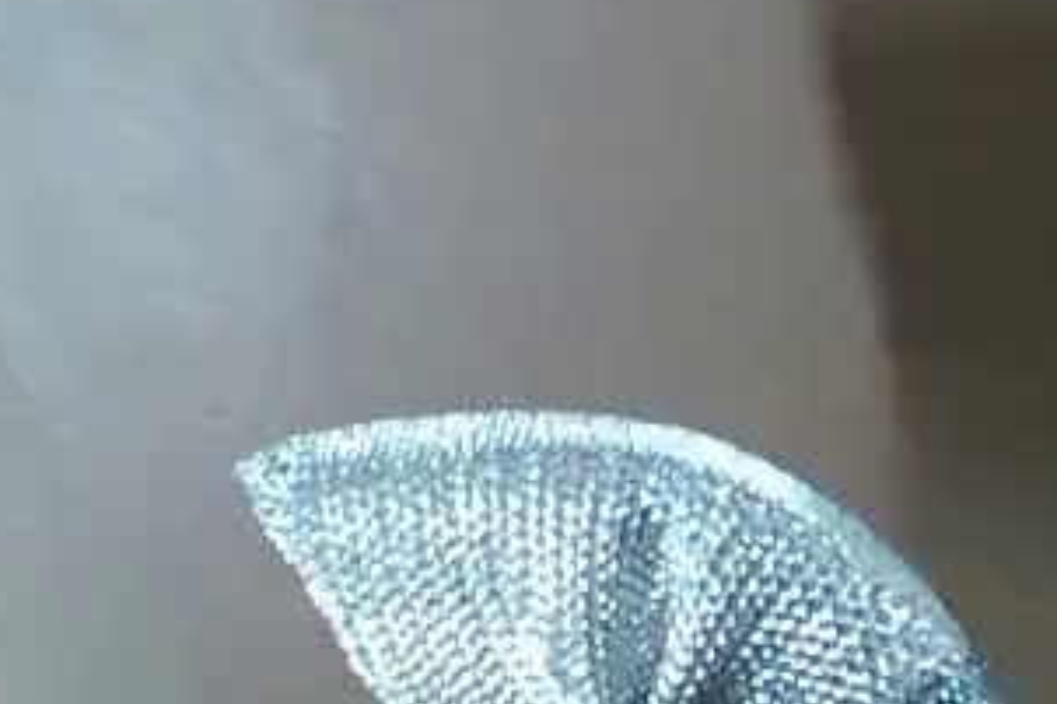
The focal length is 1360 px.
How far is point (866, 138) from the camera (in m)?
0.199
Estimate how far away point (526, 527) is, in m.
0.145
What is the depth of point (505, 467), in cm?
14.6
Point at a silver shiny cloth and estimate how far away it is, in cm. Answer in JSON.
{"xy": [547, 586], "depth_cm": 14.5}
